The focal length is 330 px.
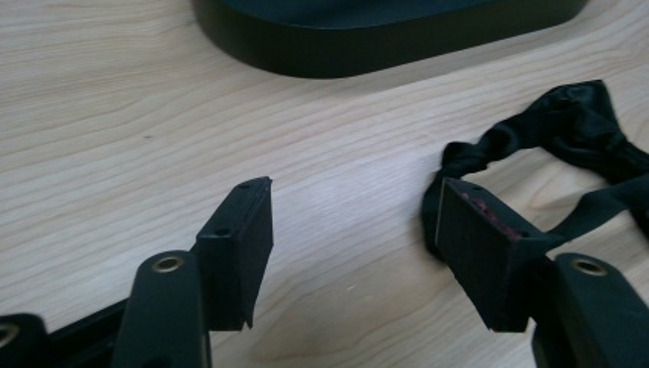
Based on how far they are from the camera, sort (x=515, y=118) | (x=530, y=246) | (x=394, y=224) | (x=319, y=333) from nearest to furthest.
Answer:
(x=530, y=246), (x=319, y=333), (x=394, y=224), (x=515, y=118)

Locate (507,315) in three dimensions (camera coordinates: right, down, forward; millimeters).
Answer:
(39, 28, 71)

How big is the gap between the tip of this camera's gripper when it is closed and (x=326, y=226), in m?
0.025

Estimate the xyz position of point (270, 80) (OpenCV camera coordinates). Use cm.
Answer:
(-2.9, -5.5, 17.6)

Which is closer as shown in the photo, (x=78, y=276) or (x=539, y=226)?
(x=78, y=276)

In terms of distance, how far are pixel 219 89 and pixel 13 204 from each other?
9.7 cm

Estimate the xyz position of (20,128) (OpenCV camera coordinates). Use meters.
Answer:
(-0.137, -0.025, 0.148)

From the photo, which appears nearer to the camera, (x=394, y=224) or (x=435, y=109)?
(x=394, y=224)

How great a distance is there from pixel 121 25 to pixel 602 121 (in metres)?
0.259

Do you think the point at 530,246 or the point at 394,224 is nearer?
the point at 530,246

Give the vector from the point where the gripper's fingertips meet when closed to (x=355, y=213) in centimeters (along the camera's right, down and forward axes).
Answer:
(0.3, 0.5, 2.6)

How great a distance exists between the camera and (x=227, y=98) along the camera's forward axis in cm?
16.7

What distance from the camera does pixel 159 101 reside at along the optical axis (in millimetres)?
162

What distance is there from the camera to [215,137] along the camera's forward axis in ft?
0.505

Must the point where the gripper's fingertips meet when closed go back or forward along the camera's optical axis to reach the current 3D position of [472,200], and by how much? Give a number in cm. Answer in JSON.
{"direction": "back", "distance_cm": 3.0}

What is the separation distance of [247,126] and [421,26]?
4.04 inches

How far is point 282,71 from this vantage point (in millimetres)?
176

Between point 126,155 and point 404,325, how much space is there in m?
0.135

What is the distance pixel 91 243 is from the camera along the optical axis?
125 millimetres

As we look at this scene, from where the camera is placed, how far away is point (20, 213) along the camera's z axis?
12.8cm

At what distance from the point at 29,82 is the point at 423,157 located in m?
0.195

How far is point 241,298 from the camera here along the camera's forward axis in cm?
7.3

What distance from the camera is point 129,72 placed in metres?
0.171

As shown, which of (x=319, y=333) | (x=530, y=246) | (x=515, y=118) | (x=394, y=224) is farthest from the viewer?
(x=515, y=118)

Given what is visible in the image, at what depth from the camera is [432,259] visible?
5.18 inches

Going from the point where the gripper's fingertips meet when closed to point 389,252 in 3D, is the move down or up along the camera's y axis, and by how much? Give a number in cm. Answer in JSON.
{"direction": "down", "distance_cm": 1.9}

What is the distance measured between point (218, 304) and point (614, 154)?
18.2cm
